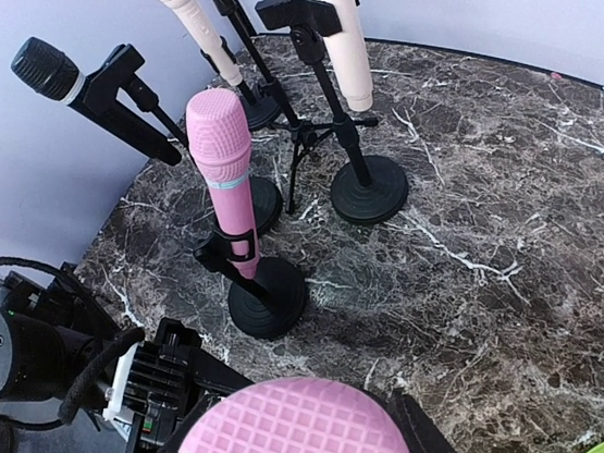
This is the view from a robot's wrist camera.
<question>The spot at (237, 109) and the spot at (248, 272): distance in mm?</question>
<answer>214</answer>
<question>Give the 3D distance separating the spot at (116, 35) and the spot at (227, 450). Give it in mm.</question>
<answer>808</answer>
<question>Need the closer of the spot at (248, 272) and the spot at (308, 114) to the camera.</question>
<answer>spot at (248, 272)</answer>
<question>From this vantage point, how far off is the spot at (227, 450) in mm?</question>
<answer>66</answer>
<question>Looking at this photo, what's the depth of the spot at (237, 109) in mm?</question>
<answer>234</answer>
<question>The spot at (116, 35) and the spot at (466, 154): which is further from the camera?</question>
<answer>spot at (116, 35)</answer>
<question>depth of the spot at (498, 203)
Give it in mm.</question>
<answer>437</answer>
